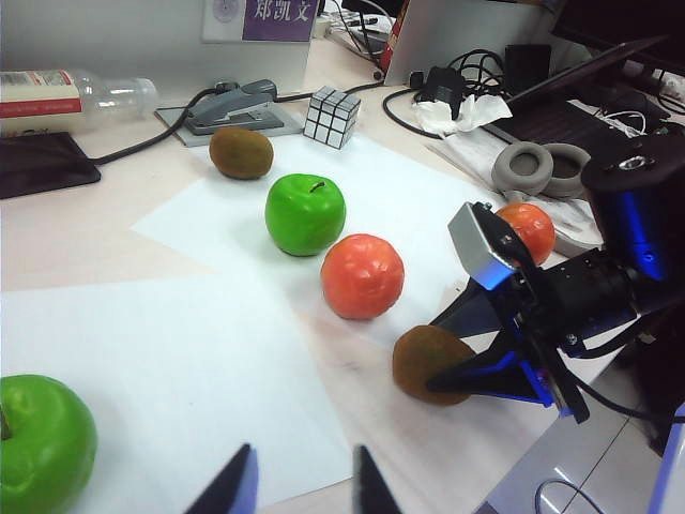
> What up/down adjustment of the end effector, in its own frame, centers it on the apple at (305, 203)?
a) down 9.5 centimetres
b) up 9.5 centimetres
a
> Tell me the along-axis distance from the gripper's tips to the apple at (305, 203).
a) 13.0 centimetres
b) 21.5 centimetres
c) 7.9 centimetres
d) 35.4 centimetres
d
